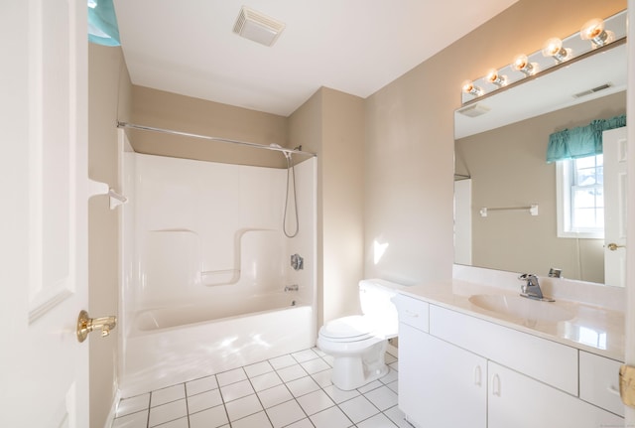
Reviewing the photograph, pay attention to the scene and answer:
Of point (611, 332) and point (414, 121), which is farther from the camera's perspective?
point (414, 121)

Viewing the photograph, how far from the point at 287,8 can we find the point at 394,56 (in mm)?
917

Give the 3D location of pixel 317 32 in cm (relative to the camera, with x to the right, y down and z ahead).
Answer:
(0, -129, 179)

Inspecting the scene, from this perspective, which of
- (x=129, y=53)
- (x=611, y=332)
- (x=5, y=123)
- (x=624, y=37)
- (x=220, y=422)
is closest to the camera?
(x=5, y=123)

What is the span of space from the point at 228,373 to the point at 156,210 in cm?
170

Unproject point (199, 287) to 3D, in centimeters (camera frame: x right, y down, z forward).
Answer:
(-125, 78, 268)

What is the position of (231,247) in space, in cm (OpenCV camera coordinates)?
(-100, 39, 292)

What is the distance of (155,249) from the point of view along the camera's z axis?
2525mm

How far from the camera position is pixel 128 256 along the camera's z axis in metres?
2.19

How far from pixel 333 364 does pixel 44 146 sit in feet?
6.78

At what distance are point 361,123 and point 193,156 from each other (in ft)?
6.12

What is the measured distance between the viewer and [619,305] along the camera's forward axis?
1153 millimetres

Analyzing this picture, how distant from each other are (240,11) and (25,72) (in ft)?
5.35

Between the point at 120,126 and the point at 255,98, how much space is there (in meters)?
1.36

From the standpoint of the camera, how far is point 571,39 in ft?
4.33

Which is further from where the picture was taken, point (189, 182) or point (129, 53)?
point (189, 182)

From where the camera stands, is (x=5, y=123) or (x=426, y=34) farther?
(x=426, y=34)

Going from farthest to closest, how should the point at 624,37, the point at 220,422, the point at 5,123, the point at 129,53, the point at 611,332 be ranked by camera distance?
the point at 129,53
the point at 220,422
the point at 624,37
the point at 611,332
the point at 5,123

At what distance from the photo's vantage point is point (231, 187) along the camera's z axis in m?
2.92

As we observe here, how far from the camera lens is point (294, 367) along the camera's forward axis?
213cm

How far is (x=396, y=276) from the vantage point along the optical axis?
223 cm

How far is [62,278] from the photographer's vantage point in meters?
0.53

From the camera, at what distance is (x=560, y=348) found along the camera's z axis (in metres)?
0.92
